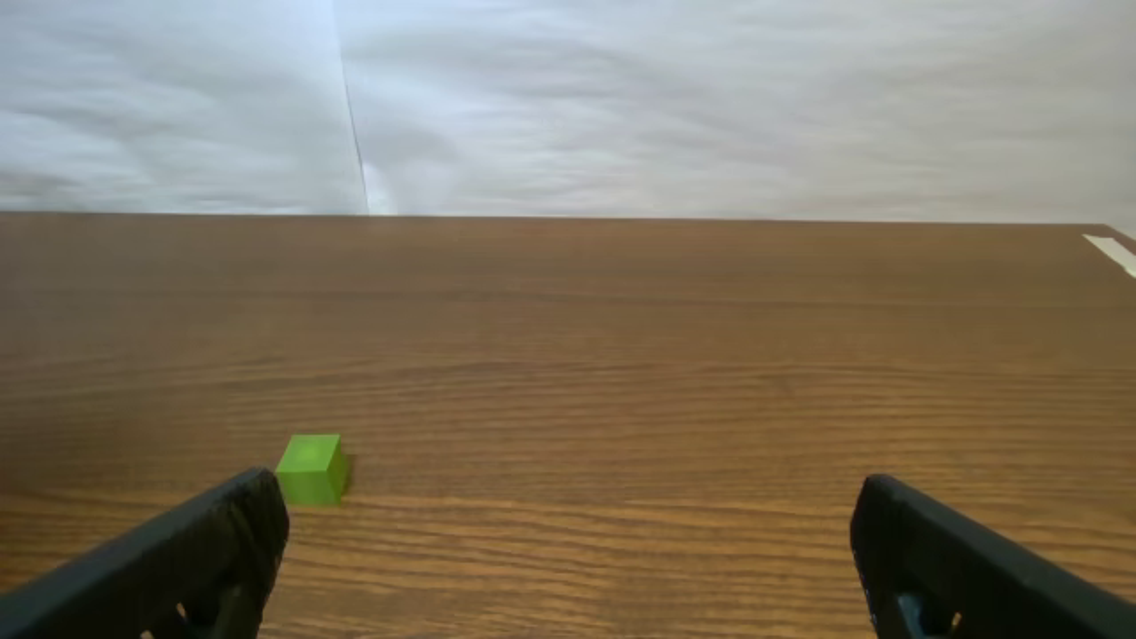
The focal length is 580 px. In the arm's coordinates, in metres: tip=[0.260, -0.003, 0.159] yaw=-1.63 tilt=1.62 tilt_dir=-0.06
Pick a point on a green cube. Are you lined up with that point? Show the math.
Green cube: pixel (313, 462)
Spot straight below the gripper: below the picture
Error right in the picture ≈ -0.140 m
Error up in the picture ≈ 0.137 m
Picture right, in the arm's axes = (cos(yaw), sin(yaw)) = (cos(-1.63), sin(-1.63)) = (-0.059, -0.998)
Picture up, in the arm's axes = (-sin(yaw), cos(yaw)) = (0.998, -0.059)
Move = error right * picture right + error up * picture up = -0.140 * (-0.059, -0.998) + 0.137 * (0.998, -0.059) = (0.145, 0.132) m
Target = tip + move = (0.260, -0.003) + (0.145, 0.132) = (0.405, 0.129) m
Distance to move = sqrt(0.145^2 + 0.132^2) = 0.196 m
Lined up (within 0.02 m)? 0.196 >= 0.02, so no
